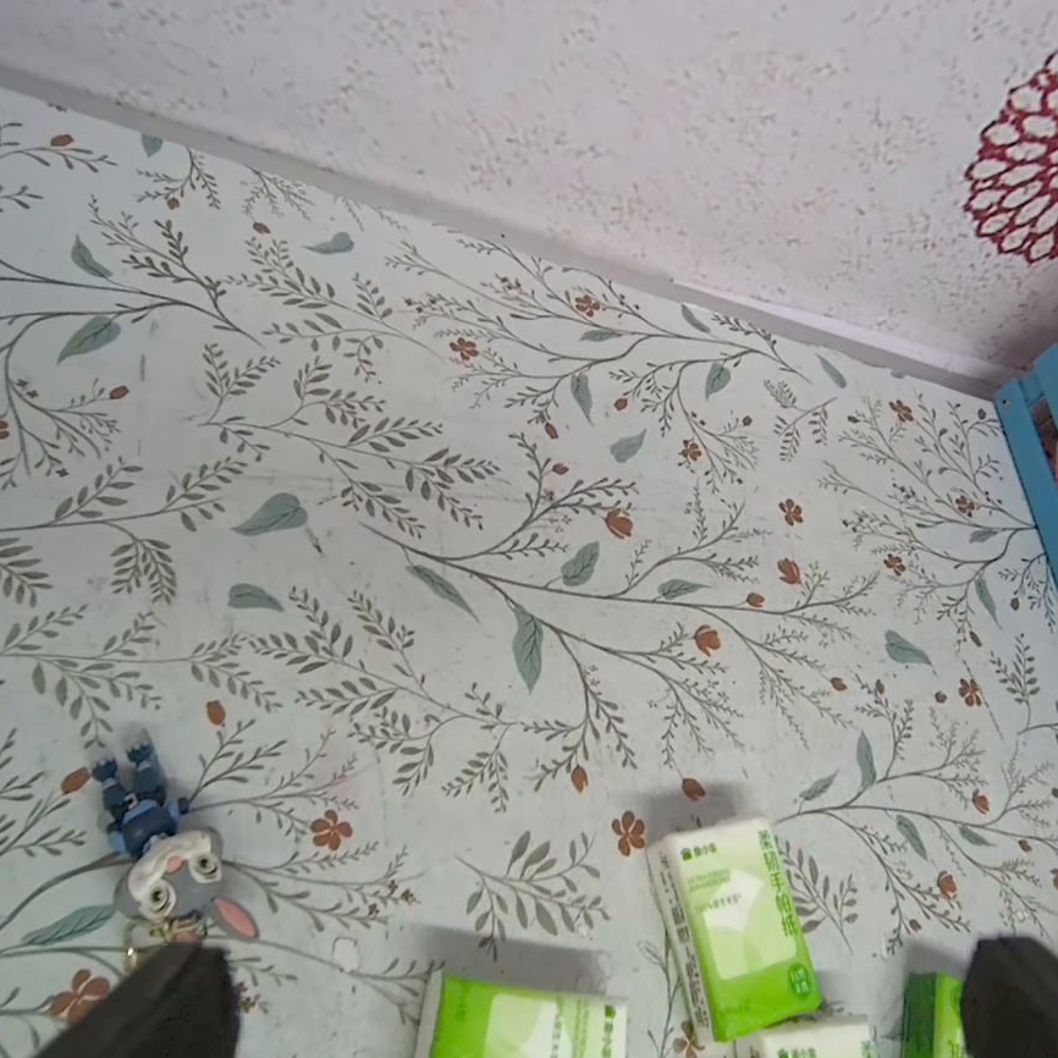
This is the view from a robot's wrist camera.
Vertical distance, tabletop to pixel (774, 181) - 7.3 cm
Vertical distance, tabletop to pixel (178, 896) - 2.8 cm
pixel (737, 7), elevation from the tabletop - 15.7 cm
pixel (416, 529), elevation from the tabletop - 0.0 cm
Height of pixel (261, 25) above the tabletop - 5.4 cm
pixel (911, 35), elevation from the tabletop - 17.9 cm
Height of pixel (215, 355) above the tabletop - 0.0 cm
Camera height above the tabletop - 35.7 cm
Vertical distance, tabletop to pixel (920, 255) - 6.0 cm
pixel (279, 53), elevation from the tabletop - 4.3 cm
